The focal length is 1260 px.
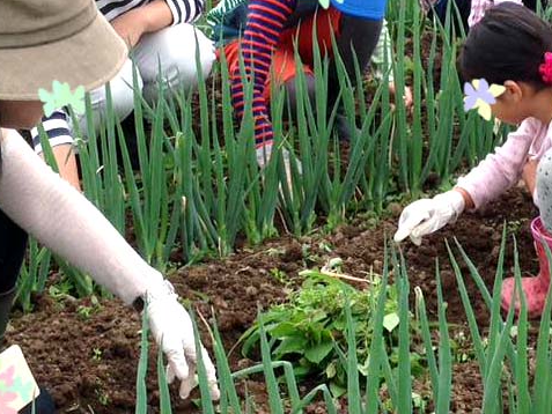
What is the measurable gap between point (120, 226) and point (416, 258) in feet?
2.13

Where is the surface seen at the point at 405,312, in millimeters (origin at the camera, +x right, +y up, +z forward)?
(154, -126, 1497)

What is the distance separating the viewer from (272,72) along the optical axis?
258cm

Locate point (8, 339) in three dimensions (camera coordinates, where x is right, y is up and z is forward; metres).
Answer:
(-0.49, -0.24, 2.31)

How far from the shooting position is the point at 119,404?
2.17m

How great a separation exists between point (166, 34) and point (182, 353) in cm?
128

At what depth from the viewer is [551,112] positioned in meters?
2.42

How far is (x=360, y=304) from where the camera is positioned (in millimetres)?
2168

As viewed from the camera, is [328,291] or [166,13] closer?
[328,291]

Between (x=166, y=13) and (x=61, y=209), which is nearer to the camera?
(x=61, y=209)

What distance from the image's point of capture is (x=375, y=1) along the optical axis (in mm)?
2864

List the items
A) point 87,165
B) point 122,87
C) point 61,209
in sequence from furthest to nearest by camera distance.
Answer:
1. point 122,87
2. point 87,165
3. point 61,209

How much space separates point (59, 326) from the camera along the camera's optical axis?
2330 mm

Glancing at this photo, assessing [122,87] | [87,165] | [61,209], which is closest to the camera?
[61,209]

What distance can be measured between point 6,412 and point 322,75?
120cm

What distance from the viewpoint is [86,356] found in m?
2.25

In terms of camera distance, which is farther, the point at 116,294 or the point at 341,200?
the point at 341,200

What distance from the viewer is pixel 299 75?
246 cm

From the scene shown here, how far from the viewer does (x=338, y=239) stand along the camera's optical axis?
2.64 meters

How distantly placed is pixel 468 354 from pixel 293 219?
62 cm

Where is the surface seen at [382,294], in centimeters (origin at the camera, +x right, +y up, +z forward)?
(13, -10, 151)

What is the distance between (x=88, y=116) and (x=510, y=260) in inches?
38.2

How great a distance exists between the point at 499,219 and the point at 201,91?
0.76 m
